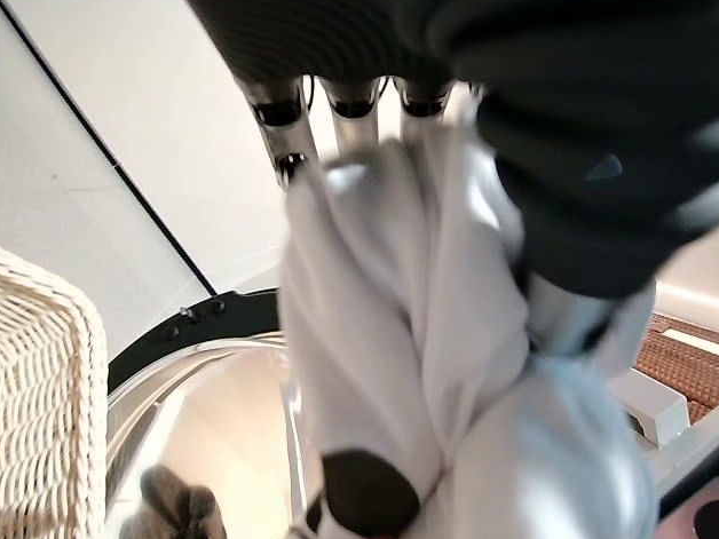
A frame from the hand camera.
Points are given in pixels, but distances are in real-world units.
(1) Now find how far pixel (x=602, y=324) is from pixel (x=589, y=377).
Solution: 1.2 cm
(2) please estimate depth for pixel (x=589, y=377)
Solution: 7.7 cm
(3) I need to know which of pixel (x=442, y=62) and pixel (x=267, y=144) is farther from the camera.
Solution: pixel (x=267, y=144)
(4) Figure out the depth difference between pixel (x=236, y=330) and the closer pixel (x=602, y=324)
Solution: 28.2 cm
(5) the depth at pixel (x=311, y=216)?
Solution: 8.6 cm
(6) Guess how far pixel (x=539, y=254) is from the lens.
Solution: 6.8 cm
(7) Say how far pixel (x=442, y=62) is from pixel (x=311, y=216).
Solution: 4.1 cm
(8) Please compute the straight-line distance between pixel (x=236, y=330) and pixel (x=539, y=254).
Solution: 33.4 cm
